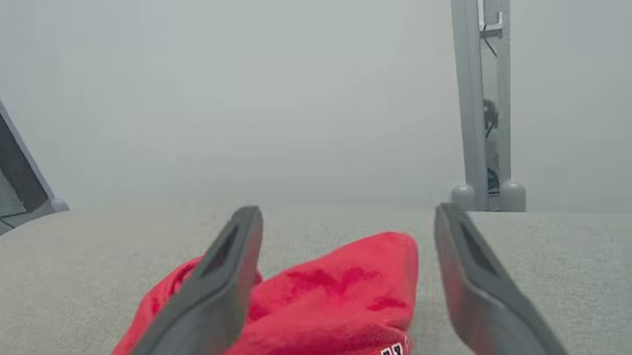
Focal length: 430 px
- How far does the spot at pixel (62, 207) lie from the point of view of this shot?
- Looks like 1.044m.
- For the log: distance between the spot at pixel (501, 96) and the spot at pixel (225, 178)?
- About 0.516m.
- Compute the depth difference, the spot at pixel (501, 96) minus the spot at pixel (171, 236).
- Estimated 0.118m.
- how far away is the spot at pixel (481, 253) from the camera in this shot
- 0.085m or so.
- I need to know which is nearer the camera, the spot at pixel (387, 326) or the spot at pixel (212, 73).
- Looks like the spot at pixel (387, 326).
- How far is the spot at pixel (225, 178) from me, looking through this camera?
- I'd estimate 0.841m.
- How far from the spot at pixel (481, 253) is the spot at pixel (212, 73)?
- approx 0.714m
- Could you work out the distance between the spot at pixel (387, 326) and the spot at pixel (62, 207)?
- I'd say 1.056m.
